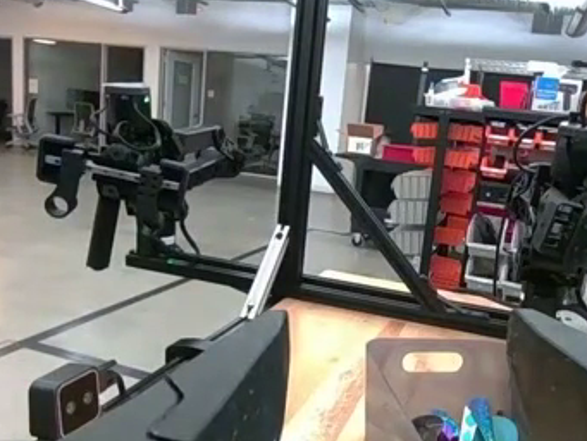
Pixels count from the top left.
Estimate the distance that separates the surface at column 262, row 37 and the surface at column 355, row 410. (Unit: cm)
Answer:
506 centimetres
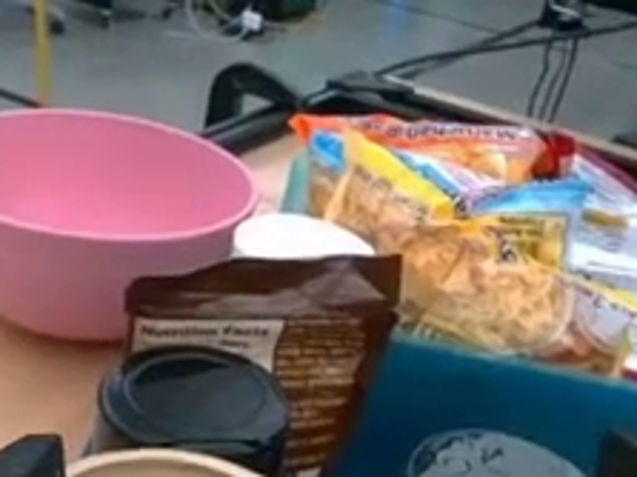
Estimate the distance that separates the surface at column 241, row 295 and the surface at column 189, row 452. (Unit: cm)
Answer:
7 centimetres
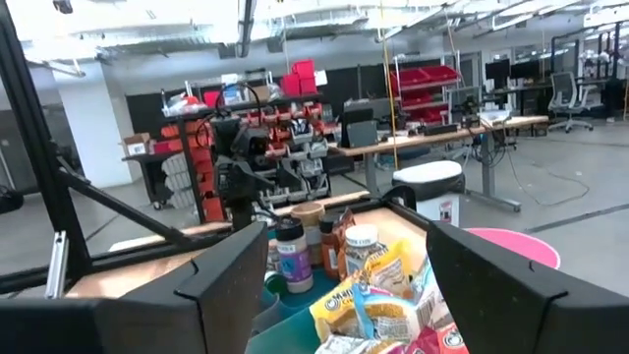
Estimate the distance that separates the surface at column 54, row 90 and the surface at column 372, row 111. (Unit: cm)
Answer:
488 centimetres
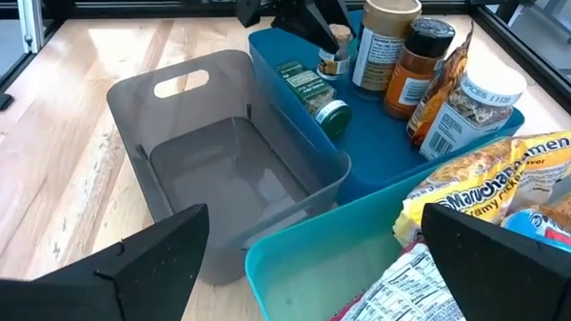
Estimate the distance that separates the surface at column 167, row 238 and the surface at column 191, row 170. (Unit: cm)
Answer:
24 centimetres
